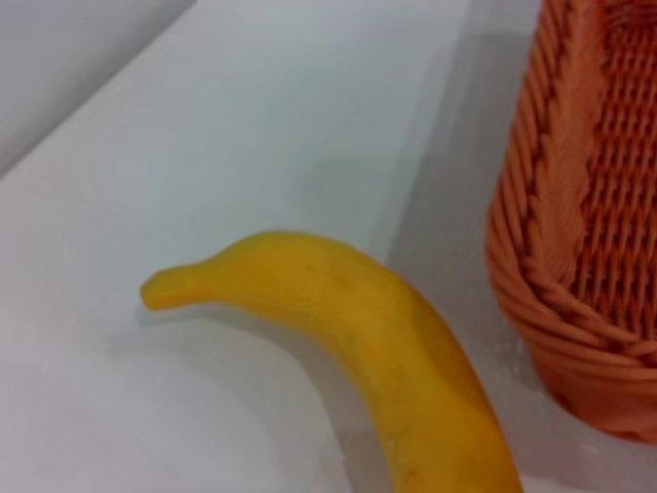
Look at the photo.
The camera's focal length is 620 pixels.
Input: Report the depth value at the spot at pixel (439, 24).
Output: about 0.367 metres
Input: Can you measure the spot at pixel (115, 217) to the banana located at (381, 349)?
Output: about 0.154 metres
Input: Estimate the distance between the camera and the spot at pixel (353, 439).
Output: about 0.232 metres
Input: How far into the scene is the spot at pixel (115, 217), counting from the camera?
Output: about 0.295 metres
Input: Is it more than 0.24 metres from the camera to the spot at pixel (310, 141)? (yes/no)
Output: yes
Input: The spot at pixel (385, 298) to the spot at pixel (353, 439), how far?
Output: about 0.057 metres
